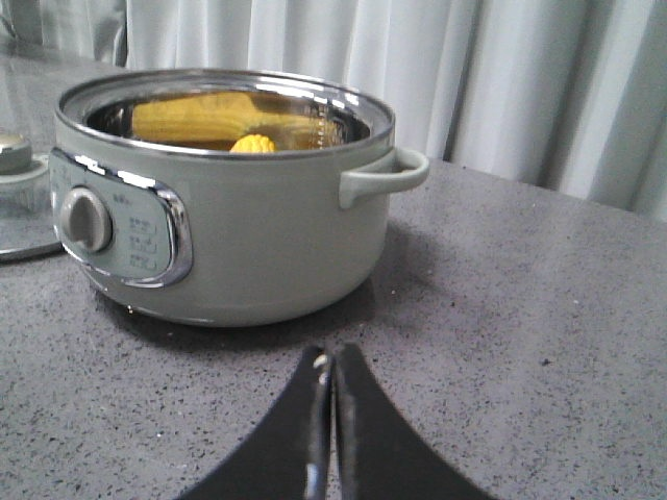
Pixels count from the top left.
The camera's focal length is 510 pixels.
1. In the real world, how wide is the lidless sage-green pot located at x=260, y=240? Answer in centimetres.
~21.8 centimetres.
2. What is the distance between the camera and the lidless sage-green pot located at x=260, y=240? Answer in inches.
~11.7 inches.
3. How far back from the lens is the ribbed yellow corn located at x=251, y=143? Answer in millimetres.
~452 millimetres.
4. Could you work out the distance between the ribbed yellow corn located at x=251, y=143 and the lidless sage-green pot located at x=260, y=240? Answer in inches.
~7.1 inches.
